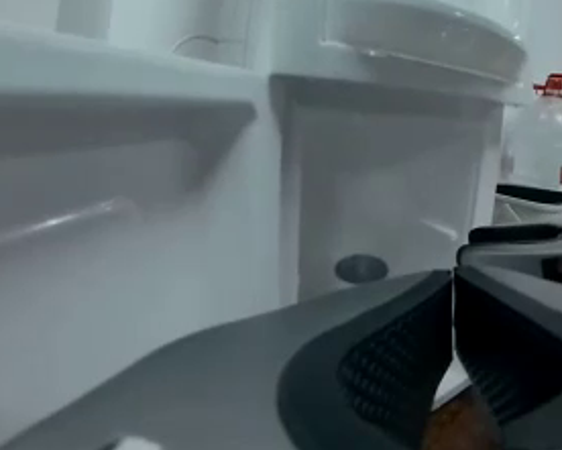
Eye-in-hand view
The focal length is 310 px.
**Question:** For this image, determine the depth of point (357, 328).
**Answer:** Around 7.9 cm.

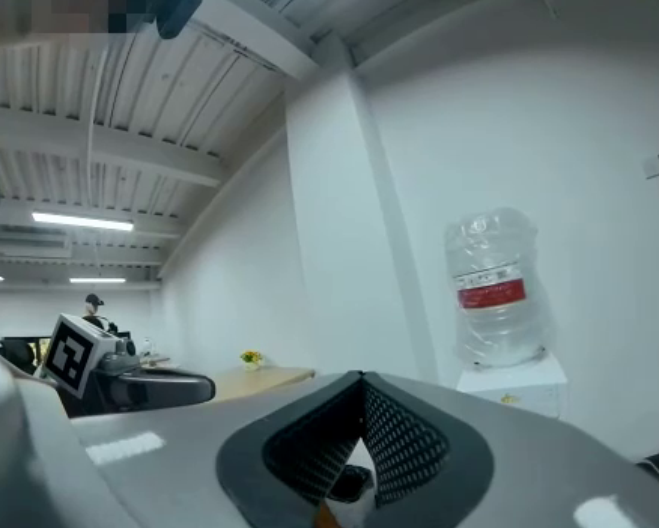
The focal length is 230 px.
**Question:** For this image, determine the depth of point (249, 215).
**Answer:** Around 206.4 cm.

